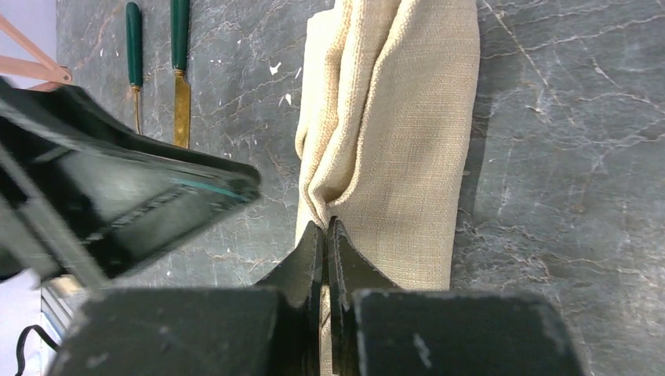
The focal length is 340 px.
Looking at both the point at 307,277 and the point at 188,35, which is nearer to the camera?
the point at 307,277

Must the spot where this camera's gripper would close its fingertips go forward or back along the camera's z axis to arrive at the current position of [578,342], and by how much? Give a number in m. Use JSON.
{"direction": "back", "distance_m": 0.018}

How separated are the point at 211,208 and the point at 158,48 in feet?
0.772

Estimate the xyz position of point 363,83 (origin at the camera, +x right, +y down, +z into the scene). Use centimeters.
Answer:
(1.4, -4.5, 14.4)

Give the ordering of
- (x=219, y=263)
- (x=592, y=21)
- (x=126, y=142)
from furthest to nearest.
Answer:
(x=219, y=263) → (x=126, y=142) → (x=592, y=21)

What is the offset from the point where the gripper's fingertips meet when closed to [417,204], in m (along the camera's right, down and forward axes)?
(0.040, -0.010, 0.002)

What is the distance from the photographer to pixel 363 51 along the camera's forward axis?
0.142 meters

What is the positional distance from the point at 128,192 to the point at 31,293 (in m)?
0.685

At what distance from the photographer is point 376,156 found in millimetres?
148

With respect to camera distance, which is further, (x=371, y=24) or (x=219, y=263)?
(x=219, y=263)

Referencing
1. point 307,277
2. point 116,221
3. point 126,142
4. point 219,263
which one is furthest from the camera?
point 219,263

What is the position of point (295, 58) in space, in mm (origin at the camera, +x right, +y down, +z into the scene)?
(-23, -83, 215)

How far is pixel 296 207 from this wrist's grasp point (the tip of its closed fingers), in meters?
0.075

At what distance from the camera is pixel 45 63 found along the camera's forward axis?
39.2cm

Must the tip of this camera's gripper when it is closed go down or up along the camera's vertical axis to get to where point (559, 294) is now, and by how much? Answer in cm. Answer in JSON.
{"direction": "down", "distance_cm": 2.5}

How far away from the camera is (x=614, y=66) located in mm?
122

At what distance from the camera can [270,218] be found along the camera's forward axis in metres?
0.236

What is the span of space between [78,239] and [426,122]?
0.518ft

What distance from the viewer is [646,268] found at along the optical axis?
0.119m

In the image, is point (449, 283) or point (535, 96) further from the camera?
point (449, 283)

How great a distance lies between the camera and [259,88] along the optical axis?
23.8 centimetres

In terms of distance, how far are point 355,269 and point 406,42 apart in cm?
9.6

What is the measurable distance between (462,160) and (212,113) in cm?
20.4

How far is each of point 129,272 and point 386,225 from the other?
122 mm

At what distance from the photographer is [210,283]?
28.6cm

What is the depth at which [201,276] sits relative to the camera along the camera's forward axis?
29.3 centimetres

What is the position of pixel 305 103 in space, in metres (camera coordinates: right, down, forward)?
(-0.014, -0.049, 0.194)
